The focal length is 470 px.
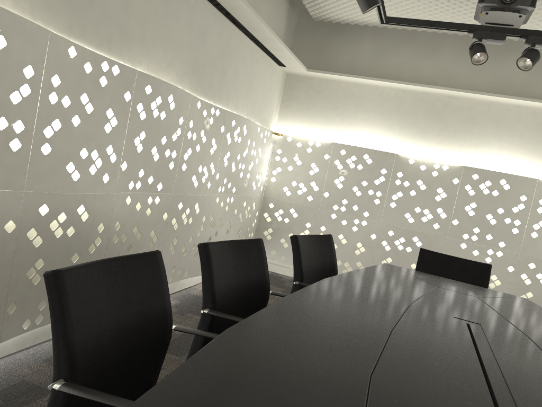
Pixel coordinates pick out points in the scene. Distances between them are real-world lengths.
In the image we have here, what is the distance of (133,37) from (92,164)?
71cm

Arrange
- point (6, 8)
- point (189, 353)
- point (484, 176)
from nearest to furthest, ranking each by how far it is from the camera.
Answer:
point (189, 353)
point (6, 8)
point (484, 176)

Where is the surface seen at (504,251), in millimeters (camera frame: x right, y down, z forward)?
(2024, 421, 4076)

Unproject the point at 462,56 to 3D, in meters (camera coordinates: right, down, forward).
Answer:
(1.75, -1.34, 4.28)

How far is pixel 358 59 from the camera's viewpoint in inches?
180

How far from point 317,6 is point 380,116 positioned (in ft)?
3.85

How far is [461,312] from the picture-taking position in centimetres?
180

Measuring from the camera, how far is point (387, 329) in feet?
4.53

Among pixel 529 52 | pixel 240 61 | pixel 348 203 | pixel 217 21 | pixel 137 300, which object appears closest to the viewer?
pixel 137 300

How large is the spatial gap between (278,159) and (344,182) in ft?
2.51

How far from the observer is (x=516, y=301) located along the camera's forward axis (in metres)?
2.27

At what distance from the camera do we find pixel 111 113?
2405mm

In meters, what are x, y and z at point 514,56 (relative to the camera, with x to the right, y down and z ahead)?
(2.15, -1.29, 4.15)

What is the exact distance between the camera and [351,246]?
4.48 metres

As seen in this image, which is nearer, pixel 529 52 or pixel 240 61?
pixel 529 52

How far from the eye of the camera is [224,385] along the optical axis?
84 cm

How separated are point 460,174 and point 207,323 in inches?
129

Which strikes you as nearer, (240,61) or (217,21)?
(217,21)

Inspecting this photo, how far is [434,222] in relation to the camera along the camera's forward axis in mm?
4228

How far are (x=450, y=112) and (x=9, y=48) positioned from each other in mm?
3700

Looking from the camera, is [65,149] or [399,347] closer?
[399,347]

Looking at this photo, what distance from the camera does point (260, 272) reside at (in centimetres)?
190

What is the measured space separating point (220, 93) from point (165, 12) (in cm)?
92
